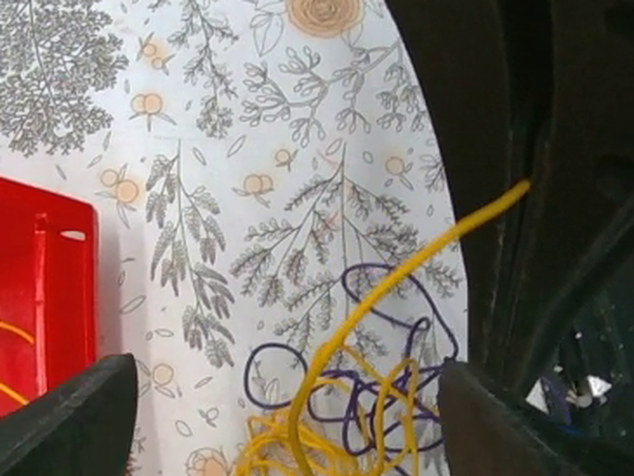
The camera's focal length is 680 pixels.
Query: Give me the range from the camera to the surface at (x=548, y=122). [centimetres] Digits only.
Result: 12.0
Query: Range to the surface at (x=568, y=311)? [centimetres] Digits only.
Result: 14.8
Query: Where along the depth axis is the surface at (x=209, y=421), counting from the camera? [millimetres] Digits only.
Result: 291
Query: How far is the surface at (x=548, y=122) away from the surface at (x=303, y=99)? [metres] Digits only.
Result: 0.235
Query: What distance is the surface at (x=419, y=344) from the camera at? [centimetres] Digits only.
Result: 30.9
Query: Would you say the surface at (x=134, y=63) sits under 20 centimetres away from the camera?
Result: No.
